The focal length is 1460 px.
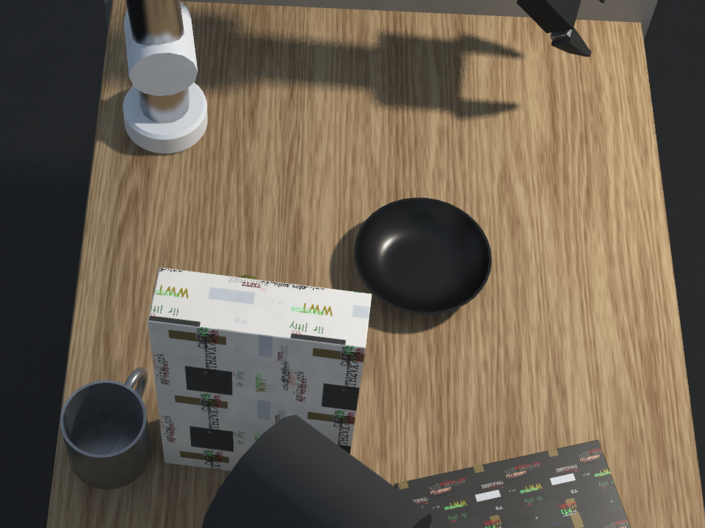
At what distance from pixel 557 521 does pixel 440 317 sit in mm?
268

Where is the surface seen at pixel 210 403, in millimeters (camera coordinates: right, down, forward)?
(-133, 131, 1364)

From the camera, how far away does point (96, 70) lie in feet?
8.68

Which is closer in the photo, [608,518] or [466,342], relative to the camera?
[608,518]

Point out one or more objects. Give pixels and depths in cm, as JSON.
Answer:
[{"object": "box", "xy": [251, 362], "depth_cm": 128.5}]

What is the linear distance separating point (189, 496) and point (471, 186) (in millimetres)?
499

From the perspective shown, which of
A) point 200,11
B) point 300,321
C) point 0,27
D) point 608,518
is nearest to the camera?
point 300,321

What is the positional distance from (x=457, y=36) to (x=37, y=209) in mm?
960

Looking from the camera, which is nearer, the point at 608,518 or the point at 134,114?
the point at 608,518

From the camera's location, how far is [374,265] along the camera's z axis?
1.62 metres

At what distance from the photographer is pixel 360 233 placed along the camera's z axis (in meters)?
1.62

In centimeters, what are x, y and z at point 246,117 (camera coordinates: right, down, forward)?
(-12.6, -17.4, 173.1)

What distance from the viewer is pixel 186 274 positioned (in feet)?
4.16

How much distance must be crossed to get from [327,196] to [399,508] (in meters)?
0.81

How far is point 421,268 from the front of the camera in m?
1.63

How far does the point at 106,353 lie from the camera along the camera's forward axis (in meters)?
1.55

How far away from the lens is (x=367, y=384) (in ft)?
5.10

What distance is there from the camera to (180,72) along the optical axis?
5.198 feet
